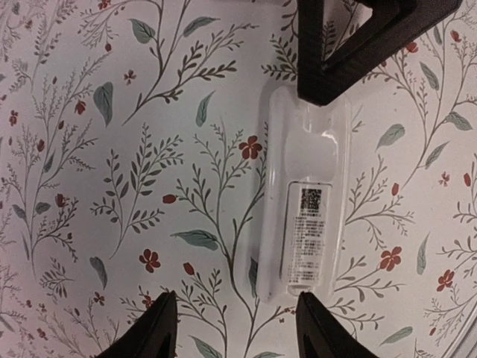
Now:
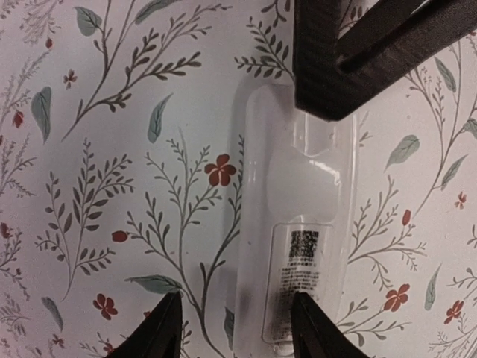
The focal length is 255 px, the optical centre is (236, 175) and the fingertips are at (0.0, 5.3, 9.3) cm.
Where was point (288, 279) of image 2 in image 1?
[300, 226]
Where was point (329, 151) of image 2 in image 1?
[328, 131]
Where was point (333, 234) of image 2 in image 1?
[333, 193]
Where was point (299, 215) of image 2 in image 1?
[307, 176]
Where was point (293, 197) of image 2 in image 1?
[302, 163]
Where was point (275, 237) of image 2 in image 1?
[290, 192]
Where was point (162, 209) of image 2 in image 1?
[205, 176]
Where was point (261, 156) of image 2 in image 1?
[280, 135]
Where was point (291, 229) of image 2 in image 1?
[301, 187]
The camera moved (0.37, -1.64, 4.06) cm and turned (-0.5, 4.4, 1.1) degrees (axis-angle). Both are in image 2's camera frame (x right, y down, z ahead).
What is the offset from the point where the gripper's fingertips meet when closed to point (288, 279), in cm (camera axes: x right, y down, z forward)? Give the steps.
In image 1: (300, 226)
Lens distortion: too large to triangulate
Depth by eye ≈ 9.0 cm
Right of the camera ≈ 2.0 cm
Down from the camera ≈ 4.0 cm
Offset = (right, down, depth) − fingertips = (2.0, 4.0, 9.0) − (0.0, 5.3, 9.3) = (2.0, -1.3, -0.3) cm
Would closing now pinch that exact spot? maybe
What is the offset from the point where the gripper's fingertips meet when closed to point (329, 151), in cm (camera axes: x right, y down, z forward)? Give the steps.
In image 1: (328, 131)
Lens distortion: too large to triangulate
Depth by eye ≈ 9.3 cm
Right of the camera ≈ 3.6 cm
Down from the camera ≈ -0.9 cm
Offset = (right, down, depth) − fingertips = (3.6, -0.9, 9.3) − (0.0, 5.3, 9.3) = (3.6, -6.2, 0.0) cm
Would closing now pinch that exact spot? no
